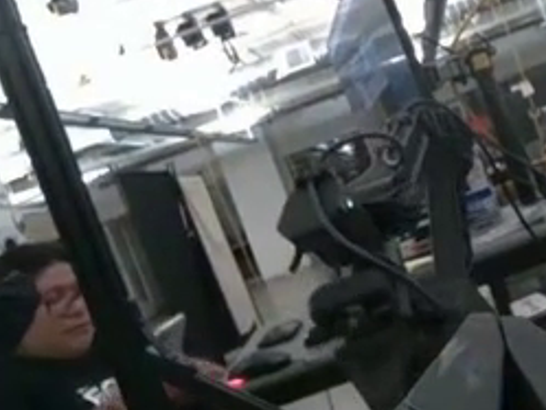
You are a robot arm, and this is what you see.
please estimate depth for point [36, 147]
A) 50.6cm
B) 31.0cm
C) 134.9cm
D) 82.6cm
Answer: D)
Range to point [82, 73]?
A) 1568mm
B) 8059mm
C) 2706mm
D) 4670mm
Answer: D)
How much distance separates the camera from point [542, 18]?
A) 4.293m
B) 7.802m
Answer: A)
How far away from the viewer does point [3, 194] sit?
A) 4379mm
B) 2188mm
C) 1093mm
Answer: A)
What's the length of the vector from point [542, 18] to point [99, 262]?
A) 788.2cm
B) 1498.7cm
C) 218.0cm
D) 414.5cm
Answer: D)
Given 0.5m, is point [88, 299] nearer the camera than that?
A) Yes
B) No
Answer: B)
